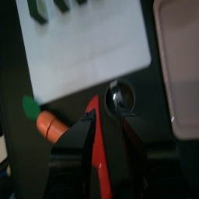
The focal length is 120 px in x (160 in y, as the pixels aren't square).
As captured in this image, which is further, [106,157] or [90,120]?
[106,157]

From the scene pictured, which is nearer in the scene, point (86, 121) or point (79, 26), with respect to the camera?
point (86, 121)

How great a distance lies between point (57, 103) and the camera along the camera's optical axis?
0.299 m

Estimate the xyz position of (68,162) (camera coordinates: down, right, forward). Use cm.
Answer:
(2.7, -1.8, 7.0)

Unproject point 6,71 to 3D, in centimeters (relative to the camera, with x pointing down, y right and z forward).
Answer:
(-5.6, -25.3, 32.5)

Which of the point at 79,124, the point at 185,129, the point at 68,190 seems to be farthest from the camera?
the point at 185,129

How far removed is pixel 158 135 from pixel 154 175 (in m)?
0.020

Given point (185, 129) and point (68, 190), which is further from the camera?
point (185, 129)

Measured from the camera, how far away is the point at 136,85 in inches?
10.80

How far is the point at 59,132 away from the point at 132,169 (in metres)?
0.209

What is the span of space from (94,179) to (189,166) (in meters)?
0.203

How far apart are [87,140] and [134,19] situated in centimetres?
27.0

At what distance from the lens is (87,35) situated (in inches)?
11.71

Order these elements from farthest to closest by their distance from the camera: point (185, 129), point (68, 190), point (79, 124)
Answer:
1. point (185, 129)
2. point (79, 124)
3. point (68, 190)

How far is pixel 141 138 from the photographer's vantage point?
79 mm

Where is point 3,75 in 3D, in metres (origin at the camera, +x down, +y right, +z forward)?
(-0.049, -0.263, 0.327)

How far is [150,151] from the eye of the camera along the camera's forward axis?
7.1cm

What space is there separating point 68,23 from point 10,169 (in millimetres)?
316

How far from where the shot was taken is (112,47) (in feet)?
0.943

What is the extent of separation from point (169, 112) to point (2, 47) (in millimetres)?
445

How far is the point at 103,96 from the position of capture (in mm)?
284

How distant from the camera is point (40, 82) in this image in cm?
30.5

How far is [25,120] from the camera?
309 mm
